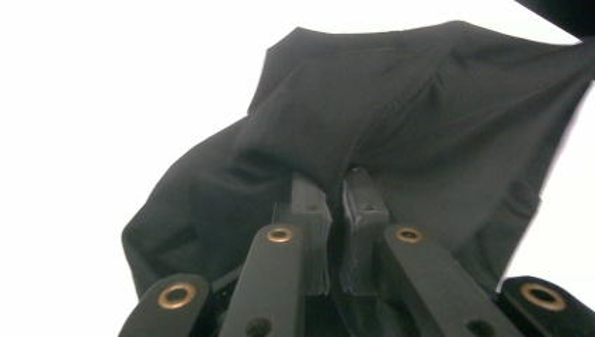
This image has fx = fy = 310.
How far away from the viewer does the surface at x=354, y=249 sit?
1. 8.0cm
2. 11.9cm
1

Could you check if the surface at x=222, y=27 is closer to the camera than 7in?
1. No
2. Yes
1

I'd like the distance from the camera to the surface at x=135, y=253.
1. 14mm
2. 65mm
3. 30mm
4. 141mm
4

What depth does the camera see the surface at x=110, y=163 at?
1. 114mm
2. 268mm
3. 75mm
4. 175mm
4

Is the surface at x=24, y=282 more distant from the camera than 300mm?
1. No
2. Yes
1

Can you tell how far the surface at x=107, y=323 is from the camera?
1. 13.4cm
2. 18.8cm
1

